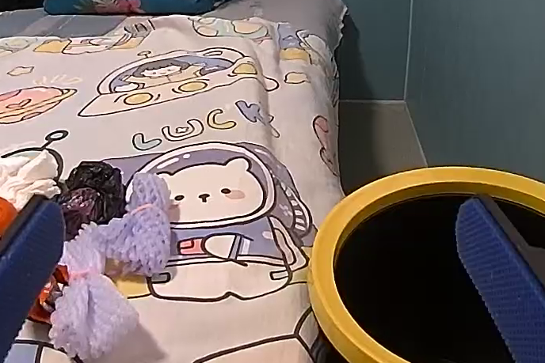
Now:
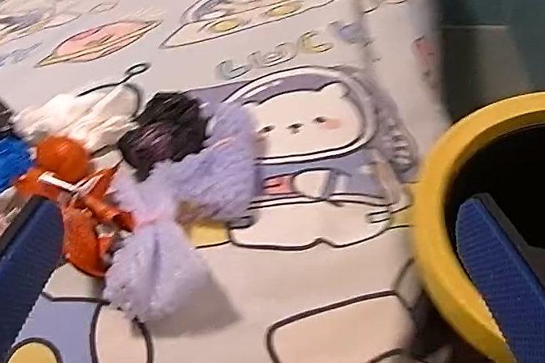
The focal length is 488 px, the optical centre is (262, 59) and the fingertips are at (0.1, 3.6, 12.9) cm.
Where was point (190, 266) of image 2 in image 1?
[123, 312]
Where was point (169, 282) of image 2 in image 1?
[105, 325]
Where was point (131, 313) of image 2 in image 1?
[71, 353]
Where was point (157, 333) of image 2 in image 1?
out of view
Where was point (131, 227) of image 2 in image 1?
[66, 279]
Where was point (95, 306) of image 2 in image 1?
[37, 348]
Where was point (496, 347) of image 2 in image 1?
out of view
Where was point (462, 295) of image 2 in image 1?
[355, 338]
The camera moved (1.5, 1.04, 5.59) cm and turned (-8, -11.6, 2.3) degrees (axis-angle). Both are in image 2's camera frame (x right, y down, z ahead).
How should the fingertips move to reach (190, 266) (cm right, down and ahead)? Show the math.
In image 1: (123, 312)
Lens distortion: too large to triangulate
Estimated depth ≈ 24.8 cm
Right of the camera ≈ -3.9 cm
Down from the camera ≈ 11.4 cm
Offset = (right, down, depth) − fingertips = (-3.9, 11.4, 24.8) − (0.1, 3.6, 12.9) = (-4.0, 7.8, 11.9) cm
If I closed now, would that point be between the fingertips? no
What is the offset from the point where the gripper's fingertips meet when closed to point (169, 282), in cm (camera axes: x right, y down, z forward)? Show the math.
In image 1: (105, 325)
Lens distortion: too large to triangulate
Estimated depth ≈ 24.4 cm
Right of the camera ≈ -5.1 cm
Down from the camera ≈ 12.3 cm
Offset = (right, down, depth) − fingertips = (-5.1, 12.3, 24.4) − (0.1, 3.6, 12.9) = (-5.2, 8.7, 11.5) cm
If I closed now, would that point be between the fingertips? no
